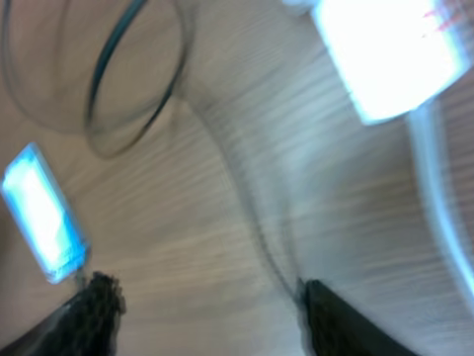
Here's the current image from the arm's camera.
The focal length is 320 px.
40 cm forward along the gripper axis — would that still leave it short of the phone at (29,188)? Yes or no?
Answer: No.
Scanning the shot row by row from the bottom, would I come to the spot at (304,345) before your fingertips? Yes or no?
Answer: Yes.
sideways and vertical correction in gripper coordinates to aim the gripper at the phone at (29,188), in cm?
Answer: Move 24.7 cm to the left and 11.6 cm down.
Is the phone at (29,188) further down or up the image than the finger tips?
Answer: The phone at (29,188) is further up in the image.
